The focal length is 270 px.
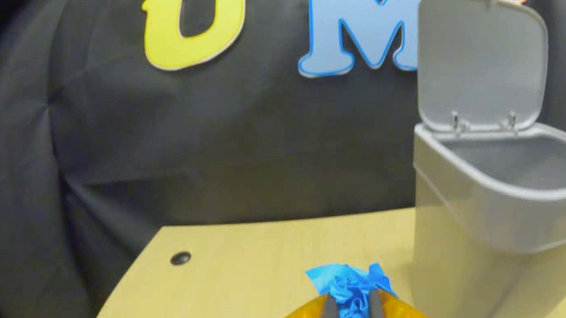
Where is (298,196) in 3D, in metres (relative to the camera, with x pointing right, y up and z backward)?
(0.039, -0.109, -0.657)

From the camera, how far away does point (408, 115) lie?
1.822 feet

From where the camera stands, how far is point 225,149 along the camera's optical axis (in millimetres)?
645

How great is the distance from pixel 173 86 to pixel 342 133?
1.464ft

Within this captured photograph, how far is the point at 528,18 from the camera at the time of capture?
0.201 metres

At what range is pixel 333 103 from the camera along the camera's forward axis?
57.0 cm

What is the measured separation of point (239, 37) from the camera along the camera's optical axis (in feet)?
1.801

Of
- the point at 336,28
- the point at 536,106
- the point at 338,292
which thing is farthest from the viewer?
the point at 336,28

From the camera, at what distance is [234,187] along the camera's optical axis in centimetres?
67.8

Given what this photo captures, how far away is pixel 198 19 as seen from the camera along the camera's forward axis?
1.776ft

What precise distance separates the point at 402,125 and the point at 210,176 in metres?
0.505

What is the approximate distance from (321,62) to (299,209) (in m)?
0.411

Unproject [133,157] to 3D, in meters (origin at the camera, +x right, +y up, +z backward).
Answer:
(-0.447, 0.014, -0.683)

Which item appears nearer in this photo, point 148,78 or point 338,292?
point 338,292

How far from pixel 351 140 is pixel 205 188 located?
1.335 ft

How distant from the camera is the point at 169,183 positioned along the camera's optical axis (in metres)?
0.702

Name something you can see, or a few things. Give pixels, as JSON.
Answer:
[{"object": "pale wood-grain desktop", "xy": [218, 297]}, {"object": "light grey plastic garbage bin", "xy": [504, 240]}]

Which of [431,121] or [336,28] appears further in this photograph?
[336,28]
